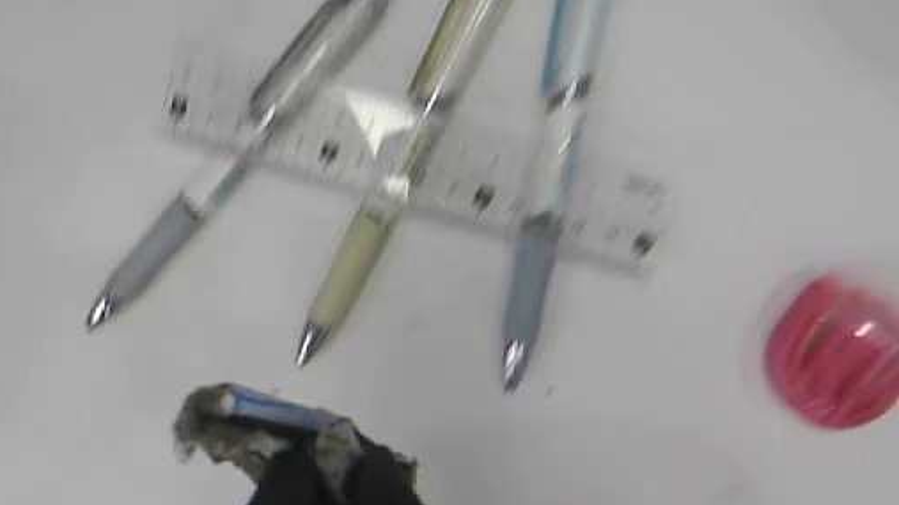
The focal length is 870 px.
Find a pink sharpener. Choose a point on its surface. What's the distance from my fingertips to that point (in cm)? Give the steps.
Where the fingertips would meet: pixel (327, 474), depth: about 12.1 cm
Pink sharpener: pixel (834, 349), depth: about 25.8 cm
Forward = object depth - fingertip depth = 25.8 - 12.1 = 13.7 cm
Right of the fingertips: about 14.8 cm
Down from the fingertips: about -0.8 cm
Straight-line distance = sqrt(forward^2 + right^2 + down^2) = sqrt(13.7^2 + 14.8^2 + (-0.8)^2) = 20.2 cm
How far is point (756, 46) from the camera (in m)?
0.261
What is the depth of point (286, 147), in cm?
28.3
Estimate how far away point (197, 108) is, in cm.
28.6
